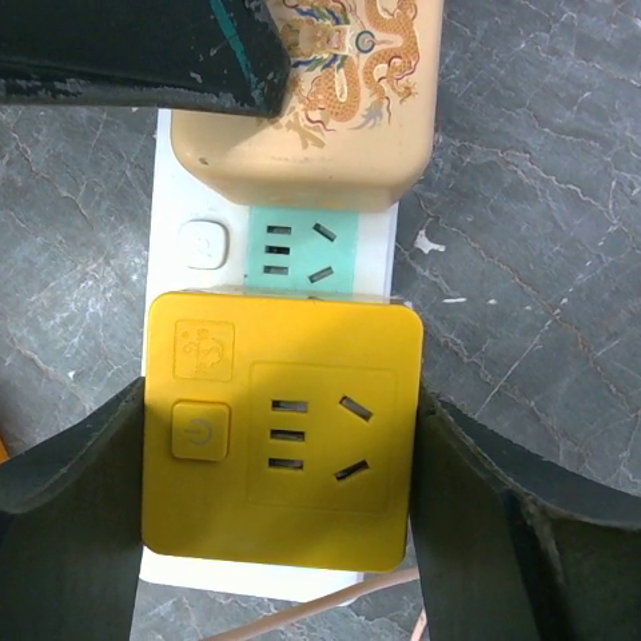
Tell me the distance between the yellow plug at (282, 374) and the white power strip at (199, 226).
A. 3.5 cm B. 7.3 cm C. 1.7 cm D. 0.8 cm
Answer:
B
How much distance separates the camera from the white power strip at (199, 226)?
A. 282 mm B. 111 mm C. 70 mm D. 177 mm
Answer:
D
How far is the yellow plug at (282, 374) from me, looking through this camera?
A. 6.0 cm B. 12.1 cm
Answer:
B
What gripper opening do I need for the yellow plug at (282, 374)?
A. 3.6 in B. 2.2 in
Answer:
B
